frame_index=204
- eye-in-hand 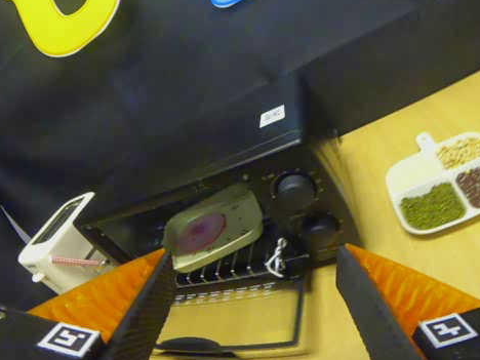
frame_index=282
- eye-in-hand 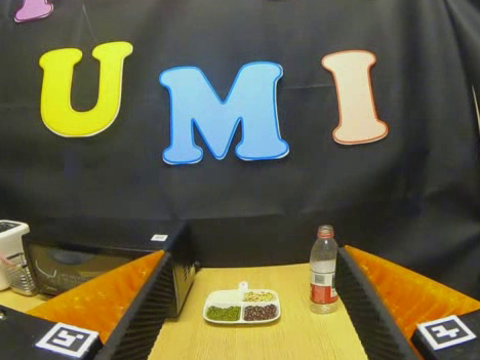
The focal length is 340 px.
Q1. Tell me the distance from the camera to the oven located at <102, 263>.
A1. Somewhere near 58.1 cm.

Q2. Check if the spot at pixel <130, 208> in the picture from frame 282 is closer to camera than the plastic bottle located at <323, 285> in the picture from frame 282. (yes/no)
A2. no

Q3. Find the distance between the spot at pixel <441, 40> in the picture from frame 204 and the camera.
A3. Roughly 45.0 cm from the viewpoint.

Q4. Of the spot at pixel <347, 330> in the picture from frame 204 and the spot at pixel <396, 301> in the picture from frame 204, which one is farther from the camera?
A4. The spot at pixel <347, 330> in the picture from frame 204 lies farther out.

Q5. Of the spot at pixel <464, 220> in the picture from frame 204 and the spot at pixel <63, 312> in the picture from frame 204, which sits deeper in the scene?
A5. The farther one is the spot at pixel <464, 220> in the picture from frame 204.

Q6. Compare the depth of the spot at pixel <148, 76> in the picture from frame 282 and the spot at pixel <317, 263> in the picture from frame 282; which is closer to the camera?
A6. The spot at pixel <317, 263> in the picture from frame 282, I think.

